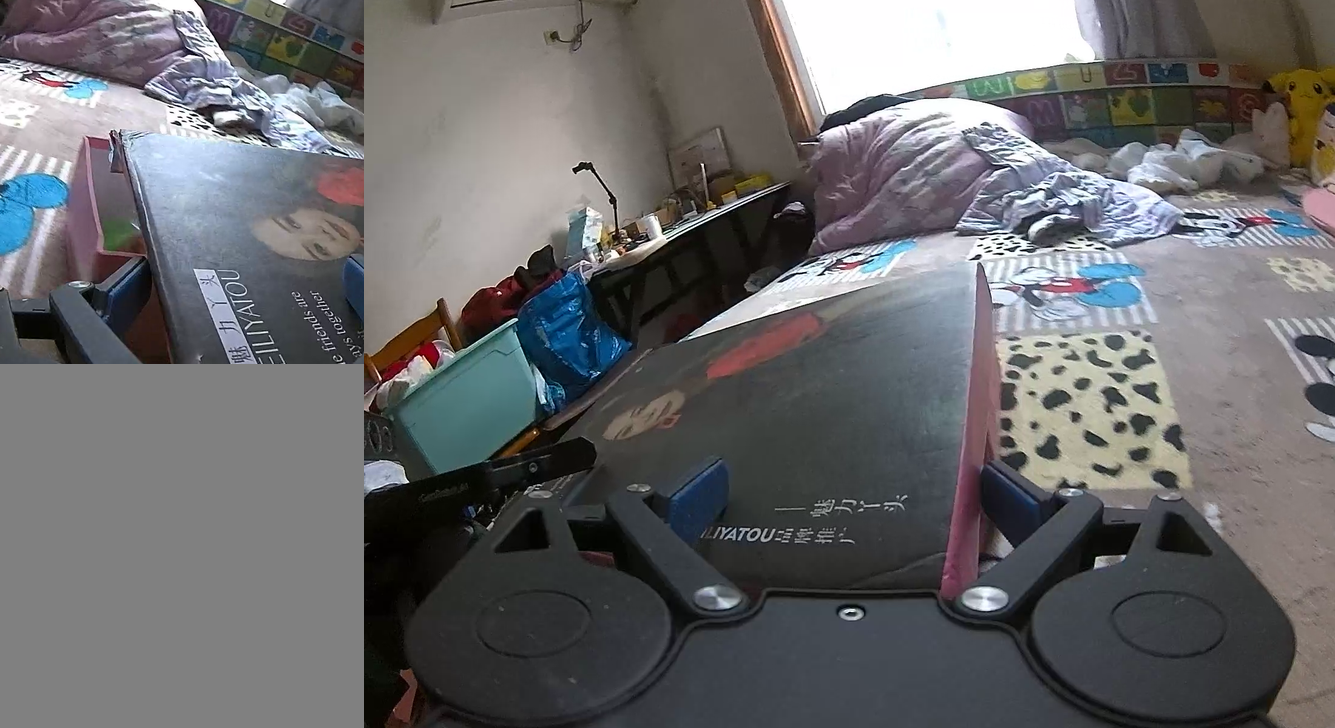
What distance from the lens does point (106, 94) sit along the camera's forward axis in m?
0.986

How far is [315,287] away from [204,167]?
3.30 inches

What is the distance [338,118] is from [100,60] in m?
0.927

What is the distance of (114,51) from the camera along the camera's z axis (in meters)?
1.111

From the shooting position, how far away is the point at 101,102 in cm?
91.5

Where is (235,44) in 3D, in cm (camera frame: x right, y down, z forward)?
(23.1, -62.1, 171.7)

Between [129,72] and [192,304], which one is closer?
[192,304]

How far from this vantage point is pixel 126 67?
112.6cm

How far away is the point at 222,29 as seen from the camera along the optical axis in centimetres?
167.6

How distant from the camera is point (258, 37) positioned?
1.704 metres

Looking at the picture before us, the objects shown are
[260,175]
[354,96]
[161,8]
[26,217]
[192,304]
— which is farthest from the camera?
[354,96]

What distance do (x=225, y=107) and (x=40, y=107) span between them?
0.519 m

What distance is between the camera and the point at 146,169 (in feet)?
0.594

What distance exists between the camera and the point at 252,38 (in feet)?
5.591

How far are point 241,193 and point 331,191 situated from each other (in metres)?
0.050

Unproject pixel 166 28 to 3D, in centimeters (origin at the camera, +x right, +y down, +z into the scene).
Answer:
(-6.2, -48.7, 120.7)

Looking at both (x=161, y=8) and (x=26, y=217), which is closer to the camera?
(x=26, y=217)

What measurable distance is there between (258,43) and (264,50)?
0.151ft

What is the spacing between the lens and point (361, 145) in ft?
4.530

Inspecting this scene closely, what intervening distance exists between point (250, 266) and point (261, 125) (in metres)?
0.968

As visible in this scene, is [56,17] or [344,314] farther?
[56,17]

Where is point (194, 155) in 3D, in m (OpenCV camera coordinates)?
(0.006, -0.013, 0.200)

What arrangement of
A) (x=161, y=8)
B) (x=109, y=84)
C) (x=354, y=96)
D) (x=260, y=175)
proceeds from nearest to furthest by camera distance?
(x=260, y=175)
(x=109, y=84)
(x=161, y=8)
(x=354, y=96)
